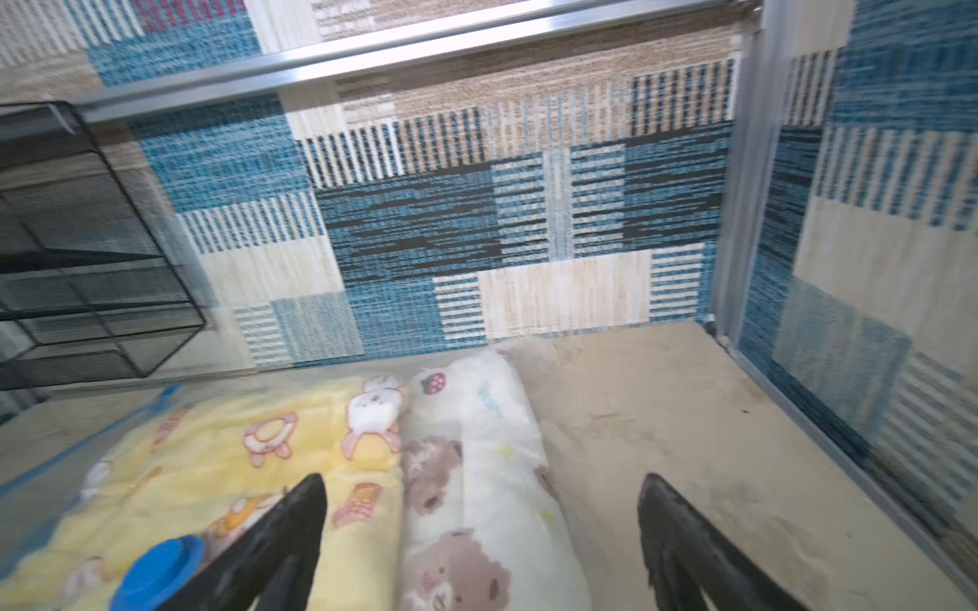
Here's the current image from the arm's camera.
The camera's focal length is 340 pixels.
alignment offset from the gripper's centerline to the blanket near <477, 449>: 0.3 inches to the left, 6.8 inches down
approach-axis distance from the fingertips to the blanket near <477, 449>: 6.7 inches
